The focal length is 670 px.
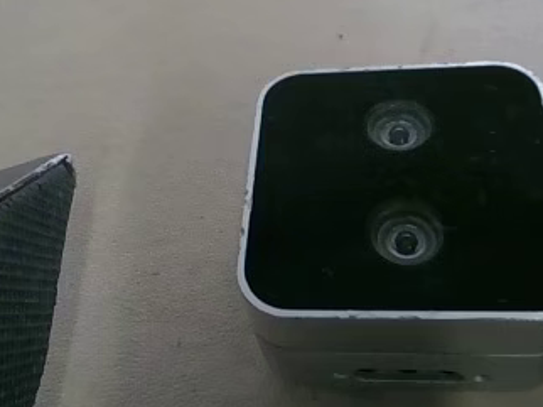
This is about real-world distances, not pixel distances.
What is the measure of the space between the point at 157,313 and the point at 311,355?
30mm

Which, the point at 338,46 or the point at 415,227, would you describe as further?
the point at 338,46

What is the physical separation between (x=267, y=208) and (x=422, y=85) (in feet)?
0.10

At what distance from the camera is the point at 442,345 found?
78 millimetres

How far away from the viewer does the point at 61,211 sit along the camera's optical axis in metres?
0.10

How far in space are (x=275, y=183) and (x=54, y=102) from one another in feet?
0.21

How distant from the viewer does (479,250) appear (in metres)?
0.08

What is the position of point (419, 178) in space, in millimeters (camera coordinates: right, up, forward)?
(18, 3, 85)

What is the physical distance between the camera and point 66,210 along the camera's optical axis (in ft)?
0.33

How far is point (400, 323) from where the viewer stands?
0.07 meters

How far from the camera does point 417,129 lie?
0.294 ft

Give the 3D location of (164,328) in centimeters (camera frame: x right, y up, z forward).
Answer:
(-1.6, -1.8, 10.1)

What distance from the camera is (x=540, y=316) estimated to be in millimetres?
72

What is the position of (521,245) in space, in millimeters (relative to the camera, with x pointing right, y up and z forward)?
(28, -5, 76)

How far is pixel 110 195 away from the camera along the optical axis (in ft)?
0.38

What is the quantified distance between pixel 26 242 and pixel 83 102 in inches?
2.13

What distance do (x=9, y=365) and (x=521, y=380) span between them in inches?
2.43

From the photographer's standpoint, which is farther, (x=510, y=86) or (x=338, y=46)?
(x=338, y=46)

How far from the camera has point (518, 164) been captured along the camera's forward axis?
8.3 cm

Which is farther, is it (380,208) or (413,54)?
(413,54)
